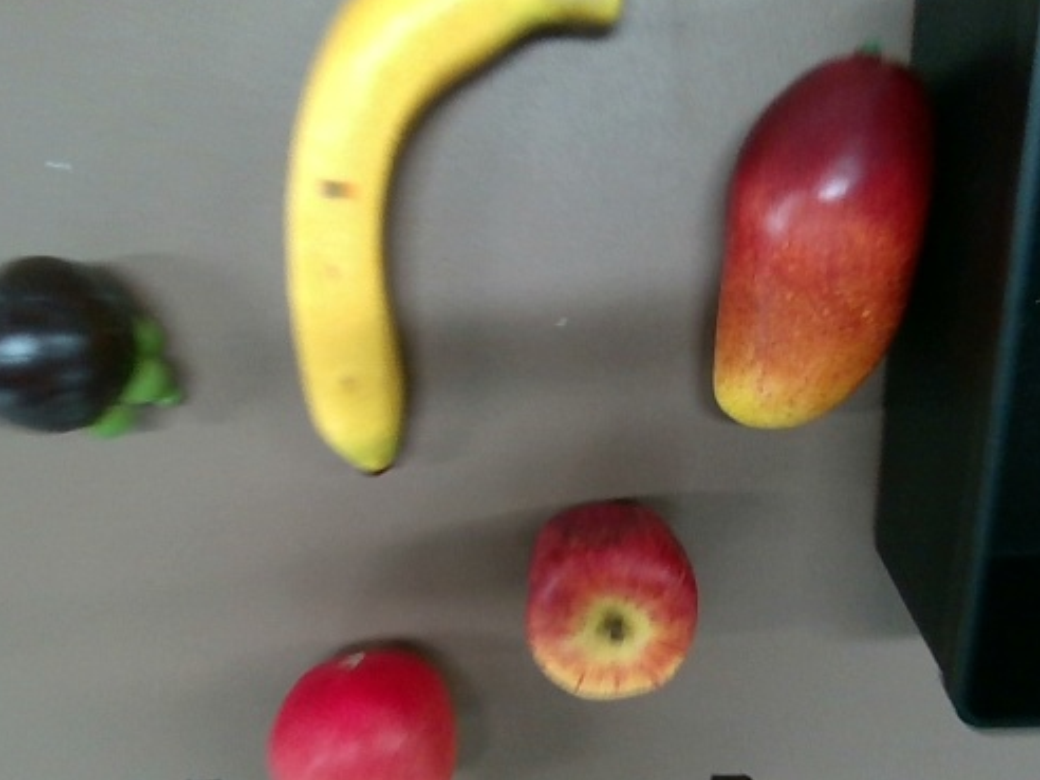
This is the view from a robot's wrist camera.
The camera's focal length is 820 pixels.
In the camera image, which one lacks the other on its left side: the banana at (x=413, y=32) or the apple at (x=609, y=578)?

the banana

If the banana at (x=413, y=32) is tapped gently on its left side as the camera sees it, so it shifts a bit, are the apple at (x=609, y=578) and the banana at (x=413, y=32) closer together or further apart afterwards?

closer together

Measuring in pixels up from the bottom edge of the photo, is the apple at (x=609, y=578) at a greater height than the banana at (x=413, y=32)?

no

